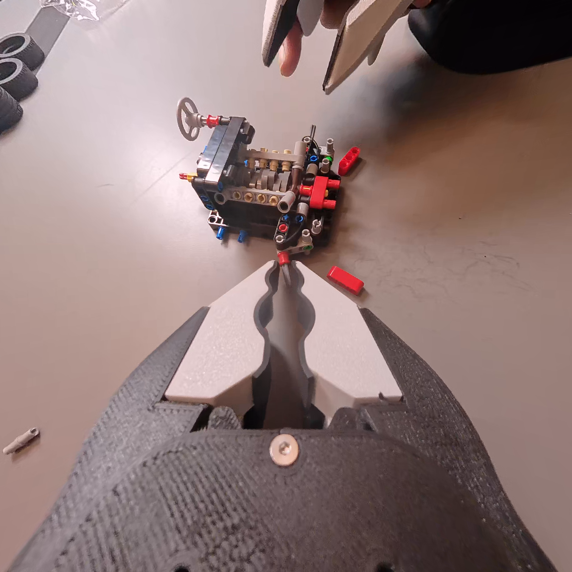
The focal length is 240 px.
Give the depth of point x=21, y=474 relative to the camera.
roughly 133 mm
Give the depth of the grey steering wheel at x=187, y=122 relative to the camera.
roughly 154 mm
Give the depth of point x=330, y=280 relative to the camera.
roughly 160 mm
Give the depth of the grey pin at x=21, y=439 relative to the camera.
roughly 134 mm
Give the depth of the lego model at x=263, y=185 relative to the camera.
roughly 149 mm
